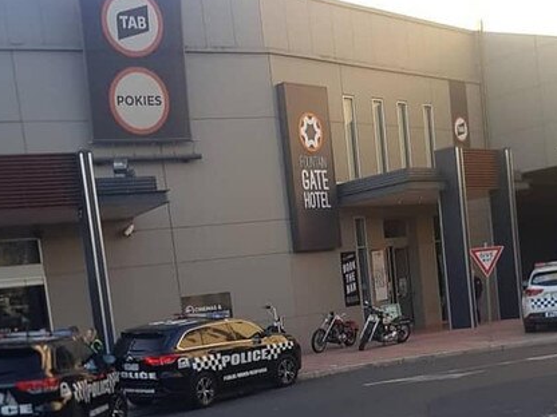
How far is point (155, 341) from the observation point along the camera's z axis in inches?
540

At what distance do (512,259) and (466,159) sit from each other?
3.97m

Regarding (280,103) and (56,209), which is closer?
(56,209)

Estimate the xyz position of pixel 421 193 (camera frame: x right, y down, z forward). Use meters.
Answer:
(4.04, -0.44, 23.39)

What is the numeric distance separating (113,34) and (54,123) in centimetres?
258

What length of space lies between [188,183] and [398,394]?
9645 mm

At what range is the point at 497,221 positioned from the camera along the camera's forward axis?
83.7 ft

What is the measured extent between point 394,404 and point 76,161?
27.5 ft

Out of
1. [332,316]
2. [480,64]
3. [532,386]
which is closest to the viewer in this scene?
[532,386]

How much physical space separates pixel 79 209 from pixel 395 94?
12.6 m

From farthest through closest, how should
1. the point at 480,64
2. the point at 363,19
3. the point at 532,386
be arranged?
the point at 480,64, the point at 363,19, the point at 532,386

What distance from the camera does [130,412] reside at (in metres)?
14.2

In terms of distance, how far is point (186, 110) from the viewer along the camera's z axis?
2046cm

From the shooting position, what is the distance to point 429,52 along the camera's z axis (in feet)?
90.6

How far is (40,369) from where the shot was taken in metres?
10.1

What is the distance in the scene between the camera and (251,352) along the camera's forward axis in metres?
14.9

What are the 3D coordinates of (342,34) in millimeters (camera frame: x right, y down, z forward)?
(1879, -5163, 24263)

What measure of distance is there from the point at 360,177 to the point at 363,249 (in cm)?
214

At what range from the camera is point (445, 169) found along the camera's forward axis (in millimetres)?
23415

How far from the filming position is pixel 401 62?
26.3 metres

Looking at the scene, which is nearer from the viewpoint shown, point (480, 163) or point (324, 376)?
point (324, 376)

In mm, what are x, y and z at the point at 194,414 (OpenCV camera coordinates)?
(-1317, 3254, 12998)

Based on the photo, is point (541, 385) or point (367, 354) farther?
point (367, 354)
